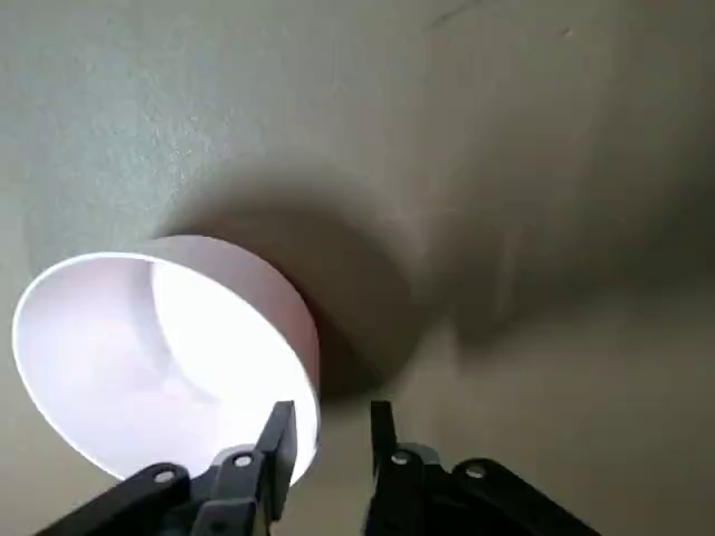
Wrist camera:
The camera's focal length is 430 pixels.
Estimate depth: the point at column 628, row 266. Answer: approximately 158 mm
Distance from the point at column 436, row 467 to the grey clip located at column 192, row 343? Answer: not in the image
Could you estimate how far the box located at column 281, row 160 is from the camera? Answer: no box in this image
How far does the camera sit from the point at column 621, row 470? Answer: approximately 200 mm
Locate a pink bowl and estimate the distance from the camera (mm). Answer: column 169, row 357, 205 mm
